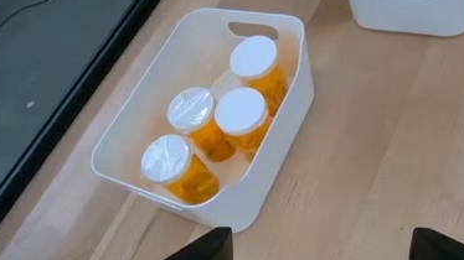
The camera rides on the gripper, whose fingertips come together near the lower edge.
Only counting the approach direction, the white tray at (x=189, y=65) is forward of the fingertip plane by 35 centimeters.
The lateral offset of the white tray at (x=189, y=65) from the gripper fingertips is 11 centimeters to the left.
